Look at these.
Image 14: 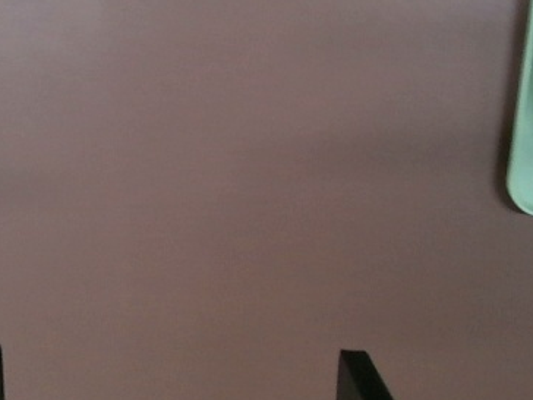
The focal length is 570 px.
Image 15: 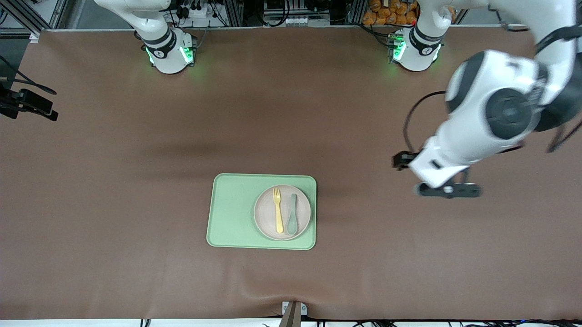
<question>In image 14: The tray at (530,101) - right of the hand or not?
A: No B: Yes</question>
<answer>B</answer>
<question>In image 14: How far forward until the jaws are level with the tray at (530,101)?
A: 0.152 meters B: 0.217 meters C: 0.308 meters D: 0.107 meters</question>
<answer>C</answer>
